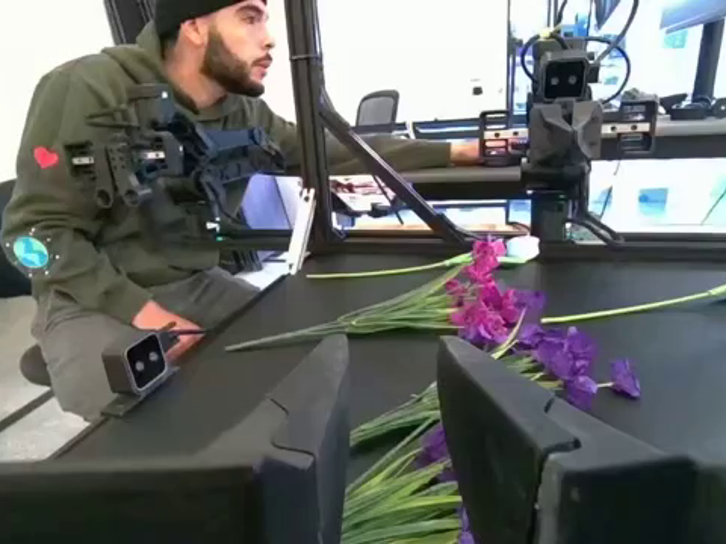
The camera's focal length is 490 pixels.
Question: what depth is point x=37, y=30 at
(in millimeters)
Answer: 2649 millimeters

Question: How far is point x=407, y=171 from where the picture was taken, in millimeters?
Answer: 1155 millimeters

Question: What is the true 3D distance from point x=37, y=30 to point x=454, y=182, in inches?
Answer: 109.5 inches

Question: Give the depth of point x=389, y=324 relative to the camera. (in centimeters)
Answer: 51.5 centimeters

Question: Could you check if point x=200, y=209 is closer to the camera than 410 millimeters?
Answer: no

